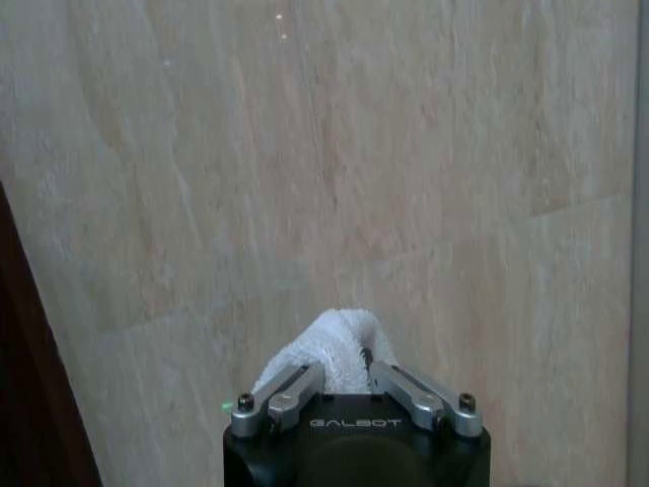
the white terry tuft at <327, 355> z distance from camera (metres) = 0.166
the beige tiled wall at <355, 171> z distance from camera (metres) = 0.243
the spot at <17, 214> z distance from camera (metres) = 0.243
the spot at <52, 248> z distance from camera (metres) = 0.247
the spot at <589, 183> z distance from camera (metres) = 0.252
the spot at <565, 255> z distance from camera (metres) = 0.262
